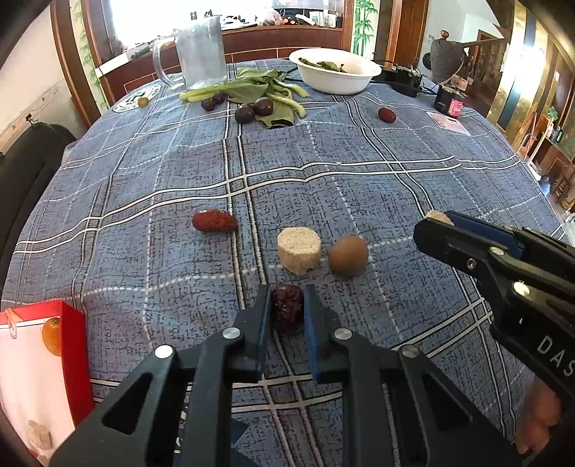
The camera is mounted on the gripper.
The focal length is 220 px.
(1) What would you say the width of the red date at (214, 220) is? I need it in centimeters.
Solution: 1.6cm.
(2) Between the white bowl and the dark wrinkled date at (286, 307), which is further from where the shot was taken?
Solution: The white bowl.
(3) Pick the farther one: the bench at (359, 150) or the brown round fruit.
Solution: The bench.
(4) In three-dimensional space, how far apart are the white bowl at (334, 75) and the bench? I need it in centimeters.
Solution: 14.2cm.
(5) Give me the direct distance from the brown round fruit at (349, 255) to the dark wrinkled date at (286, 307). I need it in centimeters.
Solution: 4.6cm.
